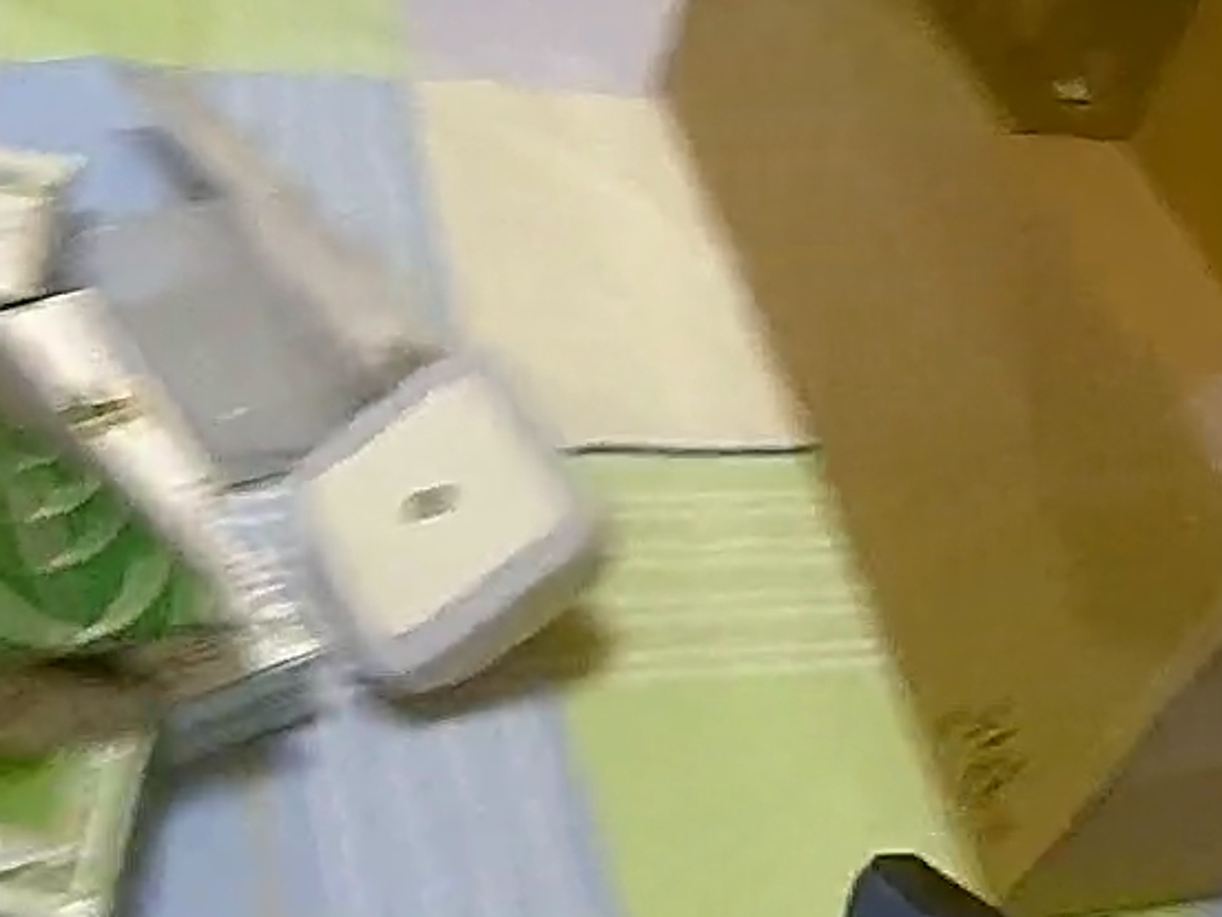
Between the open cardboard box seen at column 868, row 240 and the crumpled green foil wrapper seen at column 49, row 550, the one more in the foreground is the crumpled green foil wrapper.
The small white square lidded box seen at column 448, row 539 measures six centimetres across.
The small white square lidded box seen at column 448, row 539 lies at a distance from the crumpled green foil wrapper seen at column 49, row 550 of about nine centimetres.
